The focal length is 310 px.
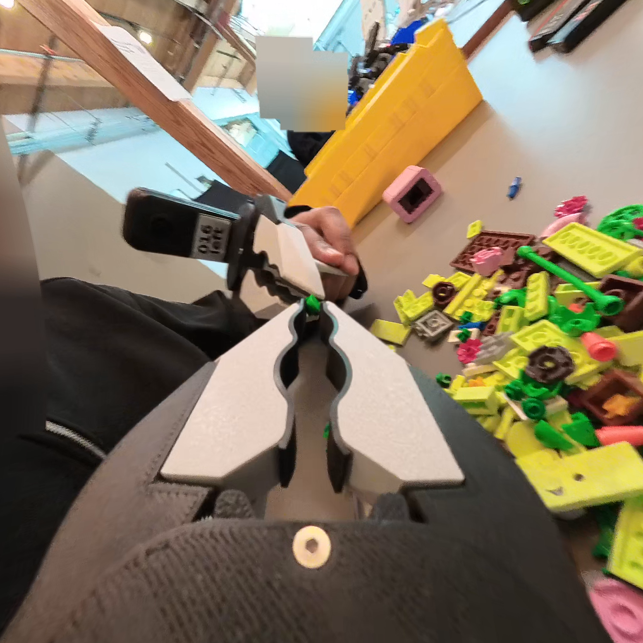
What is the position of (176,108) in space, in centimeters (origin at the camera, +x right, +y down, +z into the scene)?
(-76.5, -112.1, 166.3)

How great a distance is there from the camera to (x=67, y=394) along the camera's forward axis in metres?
0.271

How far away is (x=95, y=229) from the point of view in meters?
3.753

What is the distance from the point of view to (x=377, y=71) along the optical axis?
0.982m

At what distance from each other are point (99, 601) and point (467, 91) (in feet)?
1.716

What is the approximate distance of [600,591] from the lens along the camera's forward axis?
0.088 meters

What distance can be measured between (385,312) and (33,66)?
15.158 feet

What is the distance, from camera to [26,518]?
19.5cm

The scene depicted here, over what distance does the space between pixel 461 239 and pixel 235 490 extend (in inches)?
9.91

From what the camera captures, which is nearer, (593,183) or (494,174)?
(593,183)

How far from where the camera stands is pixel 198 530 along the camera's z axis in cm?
5.0

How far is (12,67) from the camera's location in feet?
9.262

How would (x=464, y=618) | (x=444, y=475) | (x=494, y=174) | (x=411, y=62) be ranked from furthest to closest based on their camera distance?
(x=411, y=62), (x=494, y=174), (x=444, y=475), (x=464, y=618)

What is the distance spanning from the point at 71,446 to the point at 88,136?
5033mm

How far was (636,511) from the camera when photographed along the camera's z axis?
9.0 cm

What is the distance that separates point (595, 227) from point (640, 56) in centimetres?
16.0

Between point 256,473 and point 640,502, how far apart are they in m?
0.109

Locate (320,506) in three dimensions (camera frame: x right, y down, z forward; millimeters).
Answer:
(-1, 117, 193)

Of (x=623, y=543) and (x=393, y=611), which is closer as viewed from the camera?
(x=393, y=611)

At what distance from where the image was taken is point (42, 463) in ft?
0.724

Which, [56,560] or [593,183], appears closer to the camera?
[56,560]

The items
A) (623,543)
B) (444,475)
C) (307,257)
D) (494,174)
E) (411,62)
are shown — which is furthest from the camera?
(411,62)

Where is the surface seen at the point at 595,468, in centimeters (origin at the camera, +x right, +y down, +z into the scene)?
(8.5, 4.6, 9.8)
